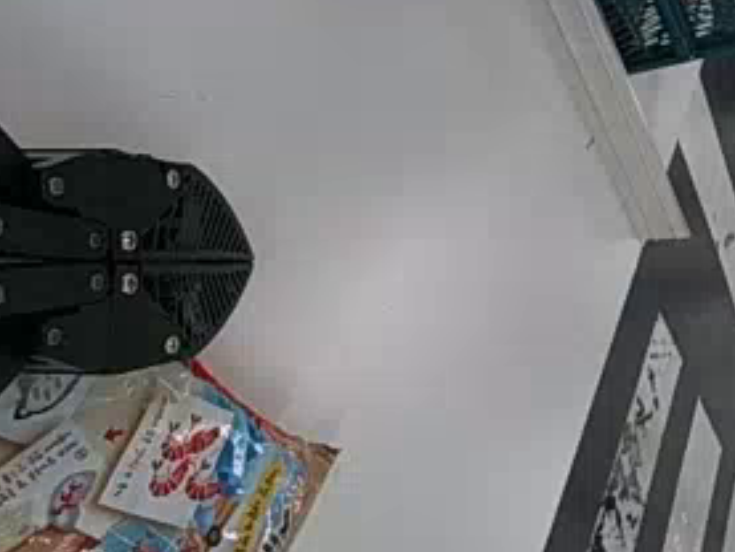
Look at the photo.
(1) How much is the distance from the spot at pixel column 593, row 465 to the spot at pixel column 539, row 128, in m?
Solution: 1.97 m
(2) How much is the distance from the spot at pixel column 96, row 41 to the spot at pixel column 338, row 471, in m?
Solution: 0.21 m
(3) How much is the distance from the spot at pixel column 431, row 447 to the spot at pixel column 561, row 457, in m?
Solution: 0.16 m
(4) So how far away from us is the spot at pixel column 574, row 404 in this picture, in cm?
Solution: 45 cm
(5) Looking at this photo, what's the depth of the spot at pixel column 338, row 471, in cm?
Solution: 29 cm
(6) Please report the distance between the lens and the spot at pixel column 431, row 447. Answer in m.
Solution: 0.33 m
